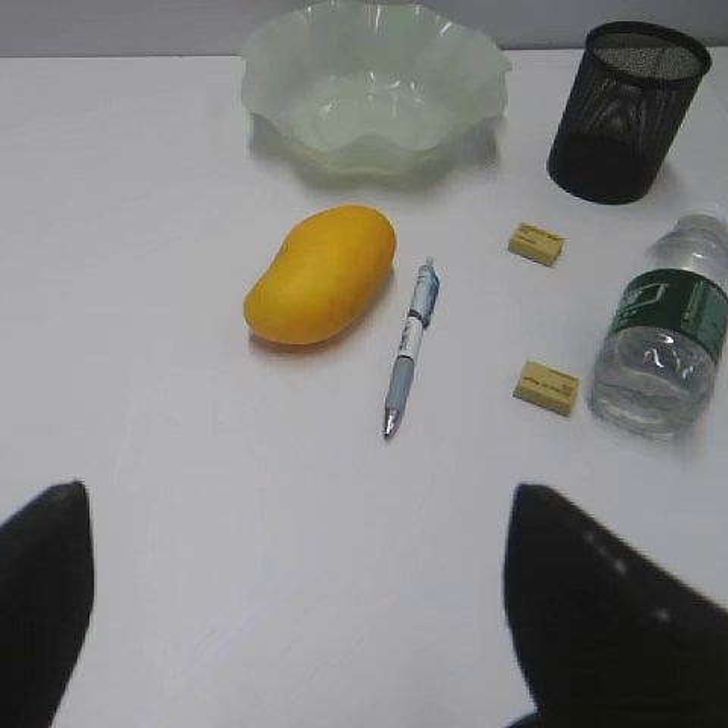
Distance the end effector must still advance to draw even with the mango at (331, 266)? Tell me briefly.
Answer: 12.8 in from the fingertips.
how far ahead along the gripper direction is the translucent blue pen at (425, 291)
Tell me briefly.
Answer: 14.3 in in the pointing direction.
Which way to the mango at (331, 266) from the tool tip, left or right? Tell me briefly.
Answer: Right, I think.
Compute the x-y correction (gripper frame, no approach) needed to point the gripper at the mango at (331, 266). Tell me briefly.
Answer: You'd move 1.0 in right and 1.7 in down.
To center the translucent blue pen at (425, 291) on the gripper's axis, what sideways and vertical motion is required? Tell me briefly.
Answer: The gripper should go 3.5 in right and 2.8 in down.
